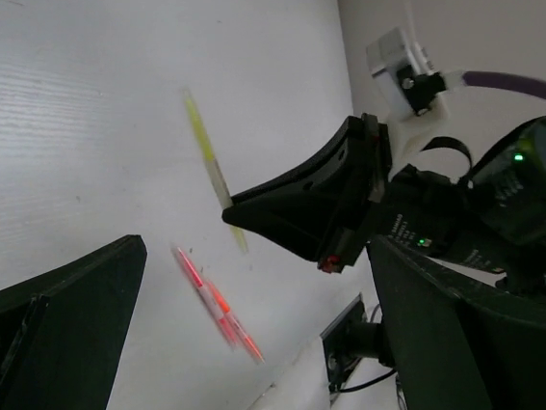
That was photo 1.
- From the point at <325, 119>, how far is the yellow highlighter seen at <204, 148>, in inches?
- I get 14.2 inches.
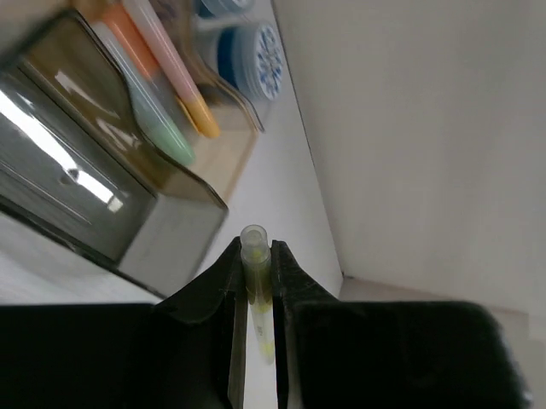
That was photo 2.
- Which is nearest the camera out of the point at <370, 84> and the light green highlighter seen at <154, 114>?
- The light green highlighter seen at <154, 114> is nearer.
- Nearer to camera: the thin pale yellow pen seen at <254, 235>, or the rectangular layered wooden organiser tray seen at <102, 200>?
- The nearer one is the thin pale yellow pen.
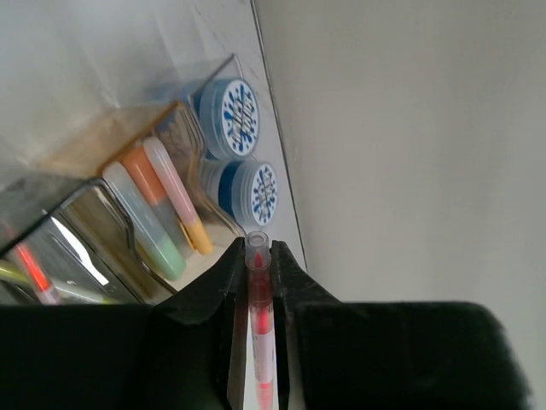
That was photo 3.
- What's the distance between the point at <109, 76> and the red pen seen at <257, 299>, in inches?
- Close to 8.1 inches.
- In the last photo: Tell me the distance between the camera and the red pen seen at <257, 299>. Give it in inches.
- It's about 5.1 inches away.
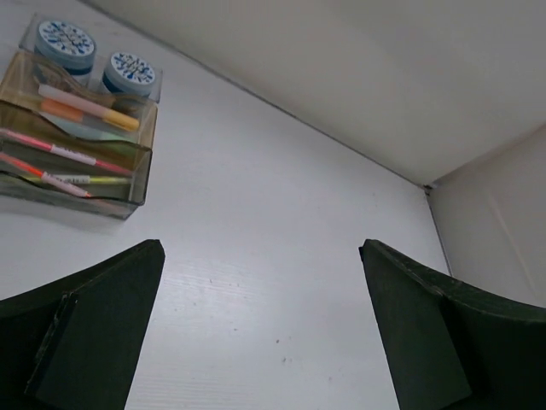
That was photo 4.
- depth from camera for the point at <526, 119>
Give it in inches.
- The depth is 31.5 inches.
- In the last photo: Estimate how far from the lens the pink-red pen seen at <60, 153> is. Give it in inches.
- 15.4 inches, roughly.
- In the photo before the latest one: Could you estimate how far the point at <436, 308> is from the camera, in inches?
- Close to 1.3 inches.
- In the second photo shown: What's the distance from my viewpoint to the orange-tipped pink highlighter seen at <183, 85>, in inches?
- Somewhere near 9.5 inches.
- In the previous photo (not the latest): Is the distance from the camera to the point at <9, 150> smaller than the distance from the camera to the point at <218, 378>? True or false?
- False.
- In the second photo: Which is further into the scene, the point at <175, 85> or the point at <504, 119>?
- The farther one is the point at <504, 119>.
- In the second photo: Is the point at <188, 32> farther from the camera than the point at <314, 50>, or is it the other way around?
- The point at <314, 50>.
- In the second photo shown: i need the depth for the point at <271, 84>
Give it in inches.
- Roughly 11.0 inches from the viewpoint.
